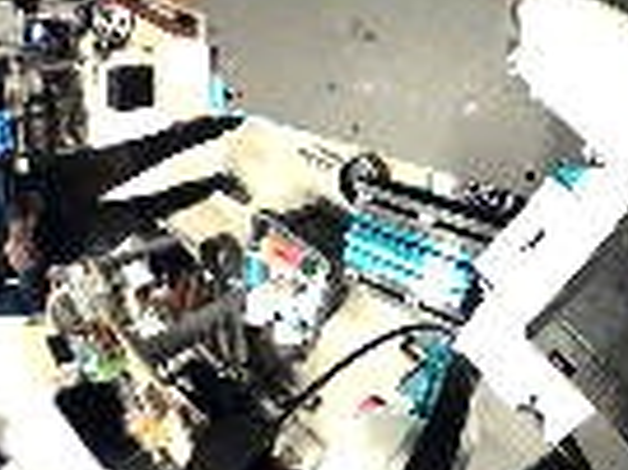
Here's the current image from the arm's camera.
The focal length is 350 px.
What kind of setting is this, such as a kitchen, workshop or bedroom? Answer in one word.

Workshop

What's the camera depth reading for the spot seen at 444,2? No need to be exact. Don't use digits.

twenty-seven centimetres

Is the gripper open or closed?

can't tell from this view

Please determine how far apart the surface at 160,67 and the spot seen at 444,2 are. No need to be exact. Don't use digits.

two hundred fifty-four centimetres

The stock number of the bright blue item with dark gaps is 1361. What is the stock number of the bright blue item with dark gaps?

The stock number of the bright blue item is 1361.

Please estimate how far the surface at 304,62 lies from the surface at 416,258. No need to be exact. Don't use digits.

thirty-two centimetres

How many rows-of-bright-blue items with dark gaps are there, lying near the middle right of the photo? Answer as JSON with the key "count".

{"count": 1}

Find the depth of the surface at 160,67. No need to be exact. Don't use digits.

two hundred twenty-nine centimetres

